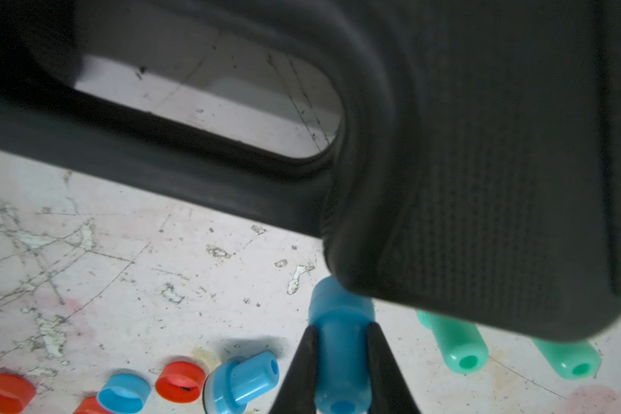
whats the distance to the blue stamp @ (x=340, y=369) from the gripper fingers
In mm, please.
18 mm

